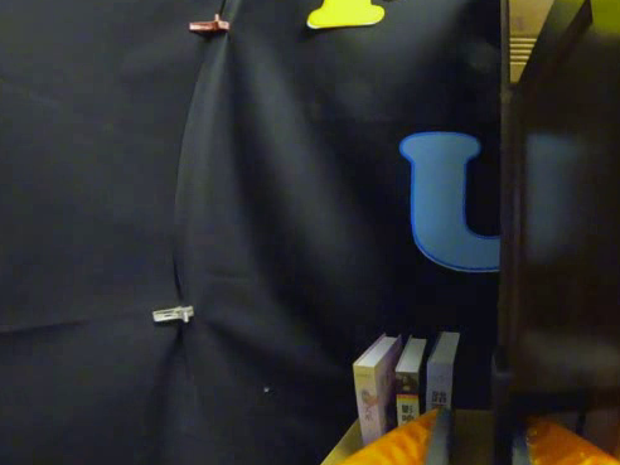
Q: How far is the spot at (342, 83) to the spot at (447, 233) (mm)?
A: 432 mm
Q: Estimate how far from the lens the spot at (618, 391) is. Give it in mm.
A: 80 mm
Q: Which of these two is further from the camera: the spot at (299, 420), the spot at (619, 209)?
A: the spot at (299, 420)
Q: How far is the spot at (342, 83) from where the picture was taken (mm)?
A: 825 mm
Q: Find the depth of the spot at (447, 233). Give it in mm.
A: 770 mm
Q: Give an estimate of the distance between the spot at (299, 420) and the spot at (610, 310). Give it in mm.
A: 995 mm
